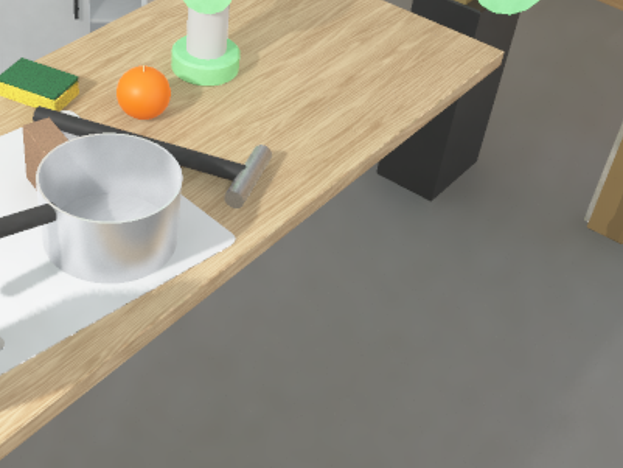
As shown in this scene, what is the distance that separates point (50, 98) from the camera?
139.9 centimetres

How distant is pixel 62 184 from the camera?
4.081ft

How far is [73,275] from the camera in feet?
3.863

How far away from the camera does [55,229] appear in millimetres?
1146

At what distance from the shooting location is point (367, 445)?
6.922ft

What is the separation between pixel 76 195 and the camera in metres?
1.273

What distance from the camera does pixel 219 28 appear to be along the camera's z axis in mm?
1483

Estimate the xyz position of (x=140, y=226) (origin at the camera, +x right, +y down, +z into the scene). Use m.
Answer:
(-0.191, -0.009, 1.134)

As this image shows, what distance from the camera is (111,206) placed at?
1277mm

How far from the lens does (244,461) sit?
2.038 metres
